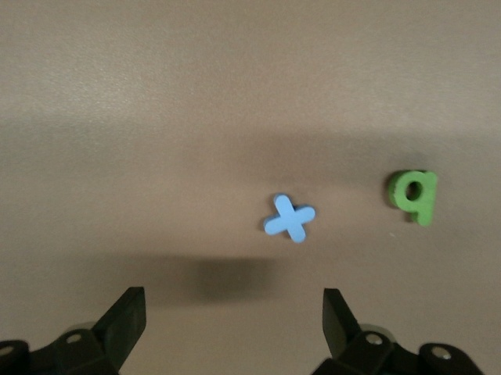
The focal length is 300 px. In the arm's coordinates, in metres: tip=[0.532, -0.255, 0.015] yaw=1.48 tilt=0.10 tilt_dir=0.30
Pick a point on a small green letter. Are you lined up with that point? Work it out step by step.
Small green letter: at (412, 187)
Going straight down, the gripper lands at: (234, 284)
Error right in the image ≈ 0.106 m
Error up in the image ≈ 0.059 m
Image right, in the arm's axes = (cos(yaw), sin(yaw)) = (cos(1.48), sin(1.48)) = (0.091, 0.996)
Image up, in the arm's axes = (-sin(yaw), cos(yaw)) = (-0.996, 0.091)
Move = error right × image right + error up × image up = 0.106 × (0.091, 0.996) + 0.059 × (-0.996, 0.091) = (-0.049, 0.111) m
Target = tip + move = (0.532, -0.255) + (-0.049, 0.111) = (0.483, -0.144) m
Length of the move = √((-0.049)² + 0.111²) = 0.121 m
Lined up (within 0.02 m)? 0.121 ≥ 0.02, so no
